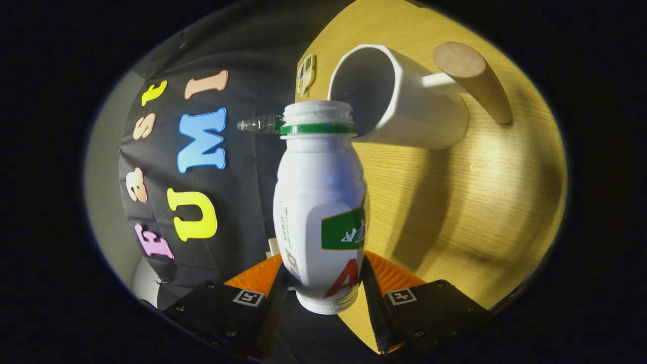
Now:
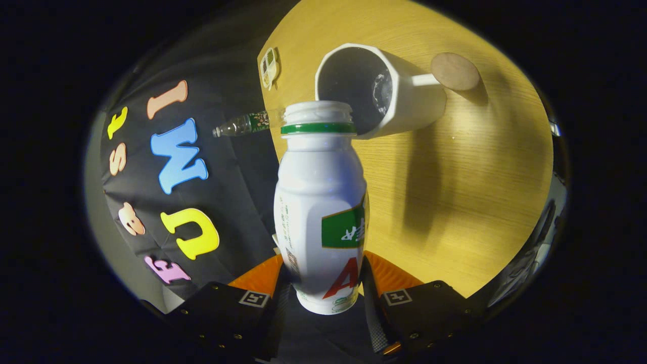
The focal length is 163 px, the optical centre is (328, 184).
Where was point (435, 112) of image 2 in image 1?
[453, 130]
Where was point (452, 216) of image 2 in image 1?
[452, 256]
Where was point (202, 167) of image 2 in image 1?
[222, 156]
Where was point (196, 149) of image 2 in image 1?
[220, 139]
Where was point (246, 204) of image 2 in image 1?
[253, 203]
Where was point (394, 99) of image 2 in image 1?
[395, 95]
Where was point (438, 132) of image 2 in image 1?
[457, 157]
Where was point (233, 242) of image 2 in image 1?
[229, 236]
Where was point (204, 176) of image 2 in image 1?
[221, 165]
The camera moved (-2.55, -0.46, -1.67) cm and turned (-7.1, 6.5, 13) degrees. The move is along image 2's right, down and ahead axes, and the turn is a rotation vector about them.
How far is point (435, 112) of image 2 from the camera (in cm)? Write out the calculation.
Match in image 1: (453, 130)
Lens distortion: too large to triangulate
Depth ≈ 11.6 cm
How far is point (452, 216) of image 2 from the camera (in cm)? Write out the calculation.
Match in image 1: (452, 256)
Lens distortion: too large to triangulate
Depth ≈ 16.2 cm
